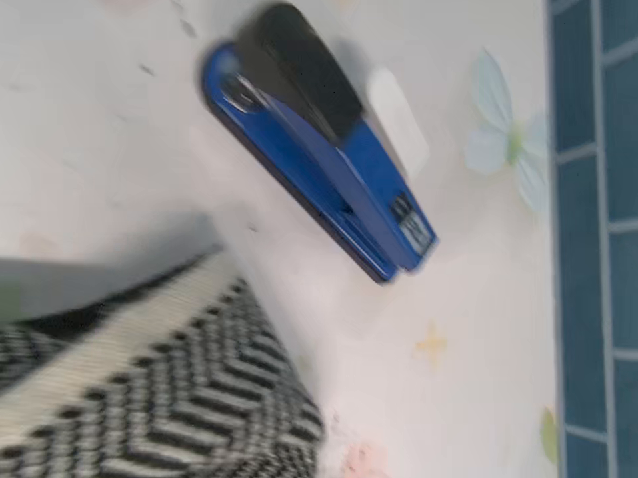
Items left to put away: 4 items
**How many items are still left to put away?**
There are 4 items left to put away.

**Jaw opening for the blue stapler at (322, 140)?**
Around 0.05 m across.

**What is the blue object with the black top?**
A stapler

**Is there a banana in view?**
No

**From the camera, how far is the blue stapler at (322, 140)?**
I'd estimate 0.21 m.

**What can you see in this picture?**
I can see a blue and black stapler, a small white object beside it, a black and white patterned fabric item, a white surface with a floral print, and a blue tile-like pattern along the edge.

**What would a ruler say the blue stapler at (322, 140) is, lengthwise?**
close to 0.14 m

